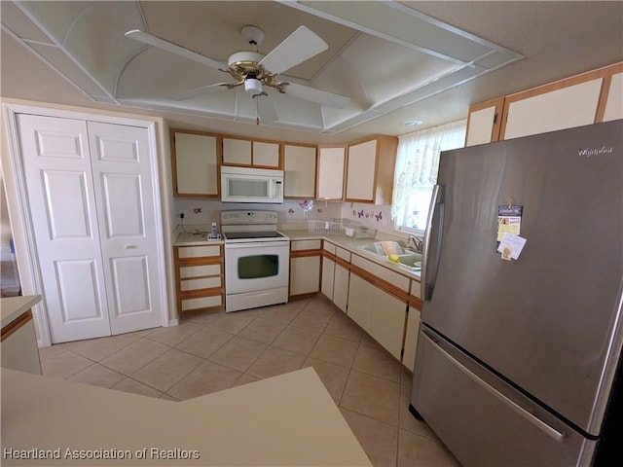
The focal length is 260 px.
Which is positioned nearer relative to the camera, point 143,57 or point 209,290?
point 143,57

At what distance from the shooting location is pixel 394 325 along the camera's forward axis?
7.02 feet

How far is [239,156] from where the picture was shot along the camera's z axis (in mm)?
3047

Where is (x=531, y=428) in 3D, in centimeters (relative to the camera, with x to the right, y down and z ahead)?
(91, 81, 105)

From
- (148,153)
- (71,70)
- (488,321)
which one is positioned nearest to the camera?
(488,321)

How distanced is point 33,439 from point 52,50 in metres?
1.63

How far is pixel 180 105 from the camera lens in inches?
84.1

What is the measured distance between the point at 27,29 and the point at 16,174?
1566mm

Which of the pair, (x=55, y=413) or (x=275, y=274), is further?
(x=275, y=274)

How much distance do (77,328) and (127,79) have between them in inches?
88.8

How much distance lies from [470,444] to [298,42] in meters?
2.04

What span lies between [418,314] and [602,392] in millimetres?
1057

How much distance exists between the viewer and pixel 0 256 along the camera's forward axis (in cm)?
213

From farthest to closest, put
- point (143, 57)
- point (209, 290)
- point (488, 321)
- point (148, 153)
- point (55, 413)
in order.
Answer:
point (209, 290), point (148, 153), point (143, 57), point (488, 321), point (55, 413)

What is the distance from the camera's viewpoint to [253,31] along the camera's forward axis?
1.53 meters

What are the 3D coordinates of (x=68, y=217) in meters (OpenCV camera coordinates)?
(-2.12, -0.14, 2.22)

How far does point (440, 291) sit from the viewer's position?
1452mm

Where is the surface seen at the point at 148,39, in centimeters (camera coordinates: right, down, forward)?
(-64, -76, 100)

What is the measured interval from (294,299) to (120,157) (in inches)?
96.5

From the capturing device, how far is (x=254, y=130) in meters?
2.76

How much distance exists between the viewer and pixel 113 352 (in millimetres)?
2285

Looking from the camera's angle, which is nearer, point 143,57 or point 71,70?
point 71,70

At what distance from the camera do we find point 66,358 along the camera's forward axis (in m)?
2.19
